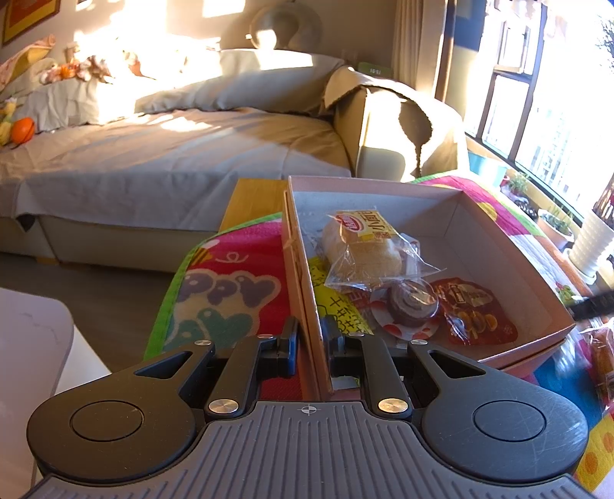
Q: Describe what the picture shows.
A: A black gripper is in front of an open box of packaged snacks on a table with a colourful cloth, with a sofa and a bright window behind.
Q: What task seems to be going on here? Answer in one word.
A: Packing
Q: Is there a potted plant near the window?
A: Yes, there is a potted plant near the window.
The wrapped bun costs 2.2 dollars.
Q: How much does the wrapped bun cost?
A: The wrapped bun costs 2.2 dollars.
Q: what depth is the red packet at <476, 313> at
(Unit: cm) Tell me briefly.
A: 20.9 centimeters or so.
